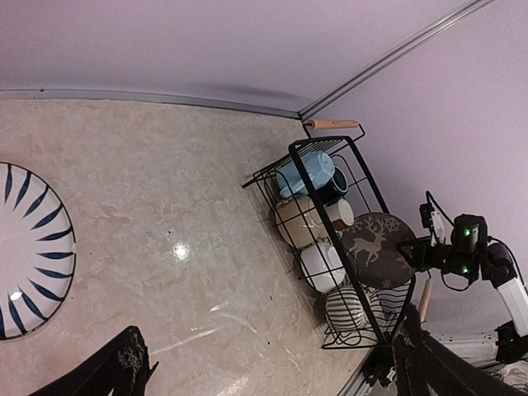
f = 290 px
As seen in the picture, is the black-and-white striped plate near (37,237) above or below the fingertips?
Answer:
Above
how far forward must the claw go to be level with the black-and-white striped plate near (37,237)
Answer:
15.7 cm
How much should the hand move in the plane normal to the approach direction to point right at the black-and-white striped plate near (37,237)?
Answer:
Left 26.4 cm, down 6.9 cm
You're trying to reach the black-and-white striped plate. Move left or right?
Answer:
Left
